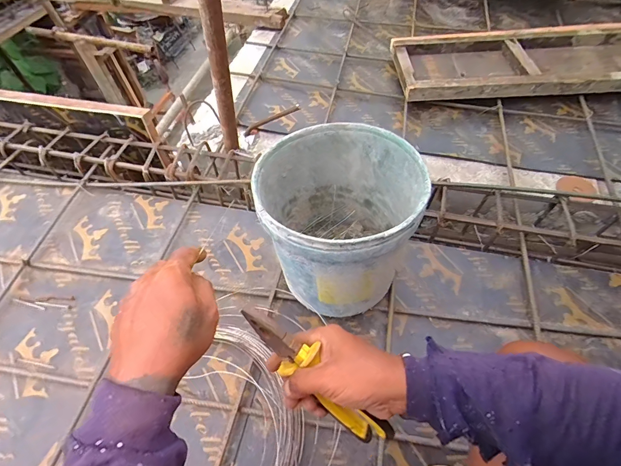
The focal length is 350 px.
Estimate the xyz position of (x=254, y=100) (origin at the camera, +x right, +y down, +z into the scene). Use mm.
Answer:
(-211, -498, 1299)

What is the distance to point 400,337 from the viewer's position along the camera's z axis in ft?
2.580

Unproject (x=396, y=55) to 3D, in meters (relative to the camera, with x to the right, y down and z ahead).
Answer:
(0.332, -0.690, 1.333)

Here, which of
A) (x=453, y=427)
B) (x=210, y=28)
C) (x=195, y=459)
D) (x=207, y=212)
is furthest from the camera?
(x=207, y=212)

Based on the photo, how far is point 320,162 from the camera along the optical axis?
779 mm

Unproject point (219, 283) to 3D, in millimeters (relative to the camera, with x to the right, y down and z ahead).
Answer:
(-228, 126, 869)

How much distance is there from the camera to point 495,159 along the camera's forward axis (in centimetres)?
113.5

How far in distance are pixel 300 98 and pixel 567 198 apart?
934mm

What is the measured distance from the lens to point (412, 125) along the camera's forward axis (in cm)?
120.4

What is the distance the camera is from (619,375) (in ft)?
0.985

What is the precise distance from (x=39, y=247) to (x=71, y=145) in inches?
18.43

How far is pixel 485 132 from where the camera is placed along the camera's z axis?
1.202 metres

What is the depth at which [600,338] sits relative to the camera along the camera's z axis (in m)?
0.779

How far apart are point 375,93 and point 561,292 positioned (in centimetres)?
91.0

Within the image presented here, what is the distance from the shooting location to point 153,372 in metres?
0.246

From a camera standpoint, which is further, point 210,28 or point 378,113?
point 378,113

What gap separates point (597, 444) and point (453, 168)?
3.099 ft

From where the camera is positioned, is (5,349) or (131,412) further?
(5,349)

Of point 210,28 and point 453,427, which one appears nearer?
point 453,427

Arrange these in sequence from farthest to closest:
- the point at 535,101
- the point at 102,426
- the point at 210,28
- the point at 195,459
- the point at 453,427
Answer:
the point at 535,101, the point at 210,28, the point at 195,459, the point at 453,427, the point at 102,426

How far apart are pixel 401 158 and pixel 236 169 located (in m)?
0.636

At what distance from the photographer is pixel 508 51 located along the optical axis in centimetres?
126.6

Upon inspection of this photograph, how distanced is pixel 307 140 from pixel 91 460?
618 millimetres
